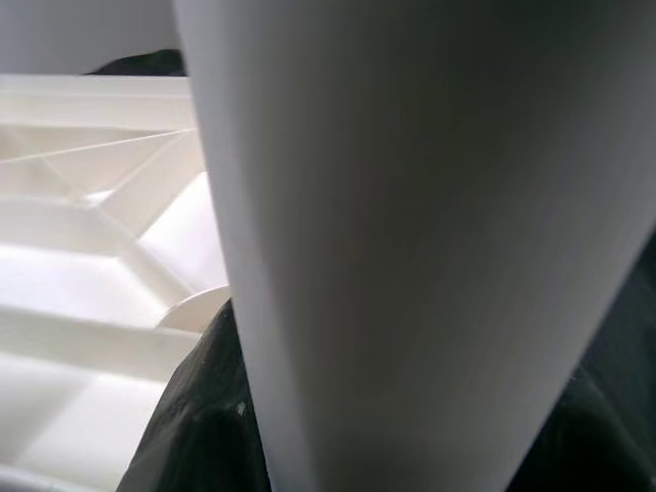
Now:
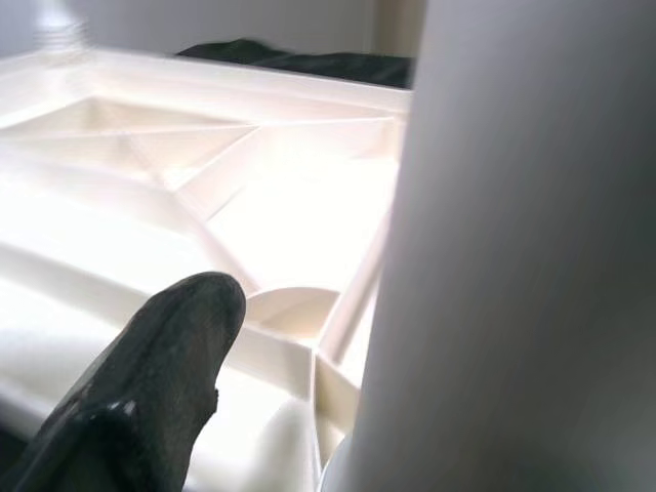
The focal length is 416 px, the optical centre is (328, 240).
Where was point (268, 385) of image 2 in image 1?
hidden
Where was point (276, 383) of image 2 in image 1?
hidden
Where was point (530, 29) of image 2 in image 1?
out of view
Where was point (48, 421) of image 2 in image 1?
on the gripper
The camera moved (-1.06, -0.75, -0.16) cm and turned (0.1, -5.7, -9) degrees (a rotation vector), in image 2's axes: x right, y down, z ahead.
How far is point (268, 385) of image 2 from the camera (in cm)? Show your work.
Same point in image 1: hidden, so can't triangulate
Estimated depth ~ 12.6 cm
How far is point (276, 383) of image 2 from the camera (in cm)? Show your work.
Same point in image 1: hidden, so can't triangulate
Estimated depth ~ 12.6 cm
